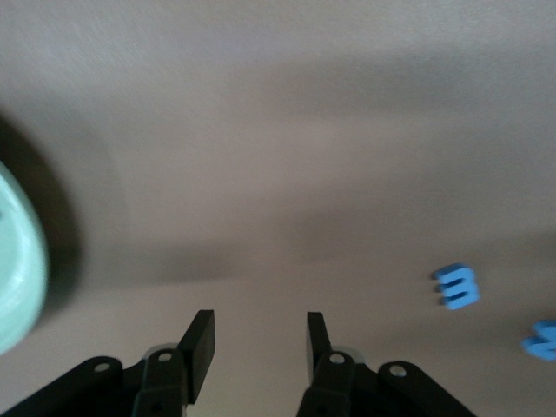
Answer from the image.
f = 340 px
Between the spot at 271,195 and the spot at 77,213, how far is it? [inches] 5.0
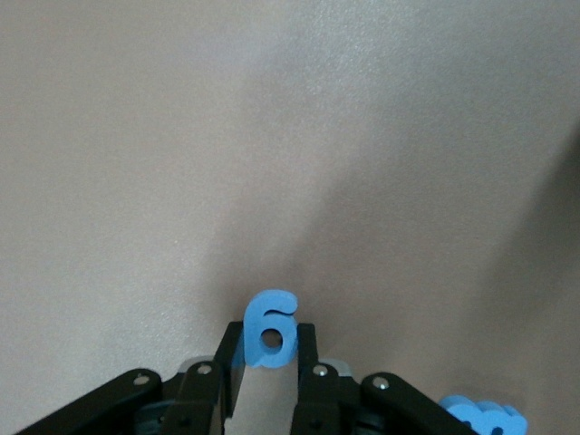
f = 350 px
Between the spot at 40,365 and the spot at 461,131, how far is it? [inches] 8.6
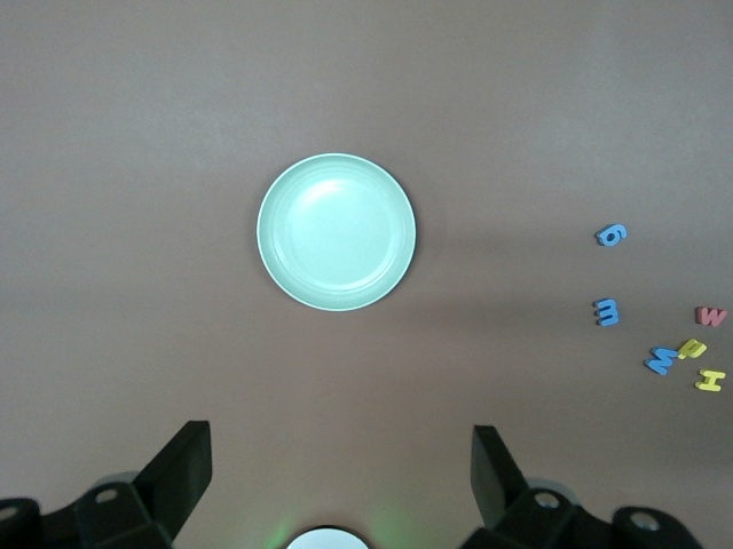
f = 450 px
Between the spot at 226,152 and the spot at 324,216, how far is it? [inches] 5.8
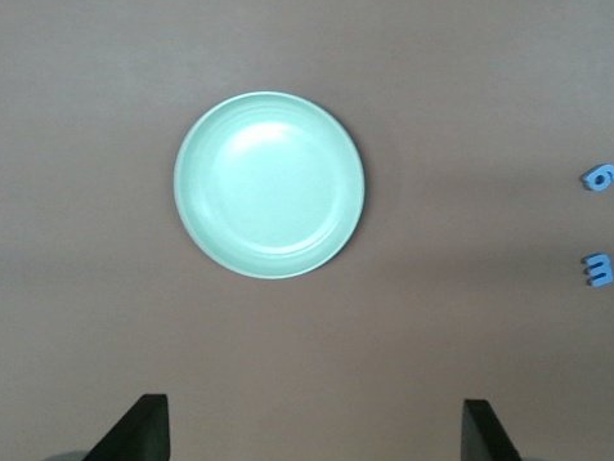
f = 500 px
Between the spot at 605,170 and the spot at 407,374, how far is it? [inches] 12.8
